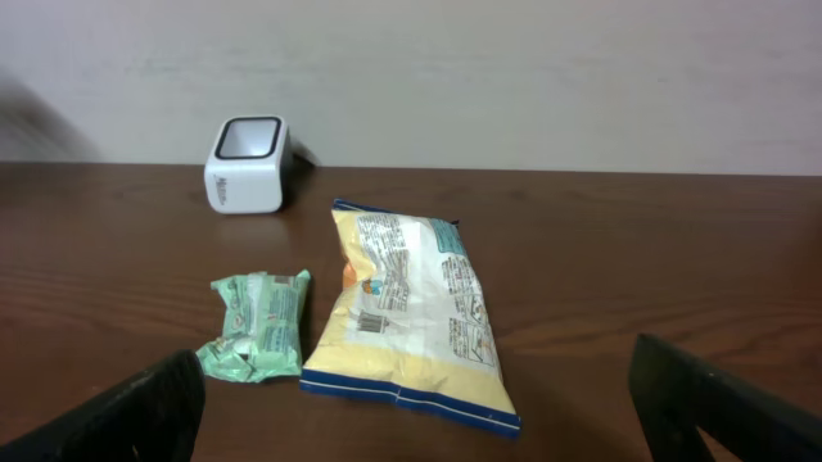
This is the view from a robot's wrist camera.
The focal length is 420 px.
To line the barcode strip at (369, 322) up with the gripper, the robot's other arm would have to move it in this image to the right.
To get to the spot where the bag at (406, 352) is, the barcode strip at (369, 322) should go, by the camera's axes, 2.4 cm to the right, 1.3 cm down and 1.8 cm back.
